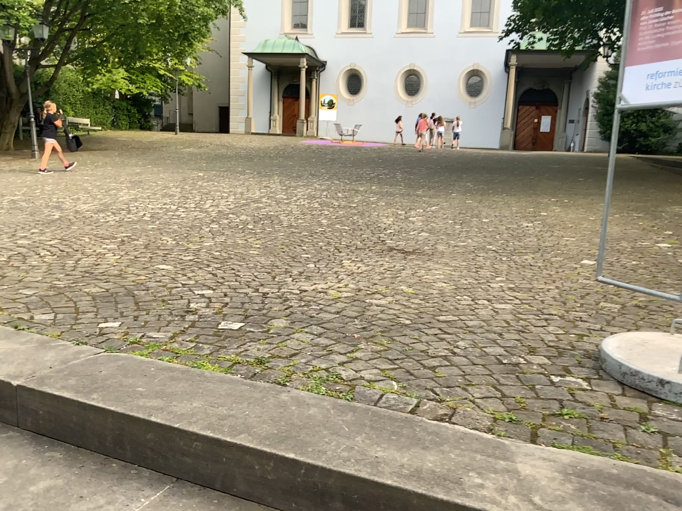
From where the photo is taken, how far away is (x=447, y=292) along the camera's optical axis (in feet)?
10.5

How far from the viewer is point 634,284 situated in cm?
362

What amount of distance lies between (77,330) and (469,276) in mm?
2349

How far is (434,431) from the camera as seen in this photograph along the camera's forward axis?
1.47 meters

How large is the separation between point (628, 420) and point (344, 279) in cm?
204

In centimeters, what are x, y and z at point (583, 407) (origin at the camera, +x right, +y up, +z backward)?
(74, -45, -168)

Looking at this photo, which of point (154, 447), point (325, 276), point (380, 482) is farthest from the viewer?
point (325, 276)

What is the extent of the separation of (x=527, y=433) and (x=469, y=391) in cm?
28

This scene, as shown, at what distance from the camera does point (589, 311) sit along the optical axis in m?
2.88

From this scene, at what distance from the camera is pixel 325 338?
2.26m

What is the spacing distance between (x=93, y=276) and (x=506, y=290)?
7.80ft

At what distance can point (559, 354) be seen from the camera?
2.16m

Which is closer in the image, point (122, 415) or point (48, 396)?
point (122, 415)

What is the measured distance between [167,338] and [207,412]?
0.73 metres

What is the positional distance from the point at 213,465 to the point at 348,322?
116 cm

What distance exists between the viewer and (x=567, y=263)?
4234 mm

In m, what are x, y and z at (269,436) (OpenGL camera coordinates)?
(-0.17, -0.46, -1.44)

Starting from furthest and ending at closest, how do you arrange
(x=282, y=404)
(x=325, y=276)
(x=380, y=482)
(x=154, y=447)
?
(x=325, y=276), (x=282, y=404), (x=154, y=447), (x=380, y=482)

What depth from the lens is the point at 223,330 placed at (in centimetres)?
233

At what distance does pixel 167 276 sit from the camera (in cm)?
332

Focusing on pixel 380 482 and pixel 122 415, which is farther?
pixel 122 415

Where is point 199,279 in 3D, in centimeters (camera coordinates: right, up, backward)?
(-79, -14, -330)

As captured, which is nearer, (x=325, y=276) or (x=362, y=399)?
(x=362, y=399)
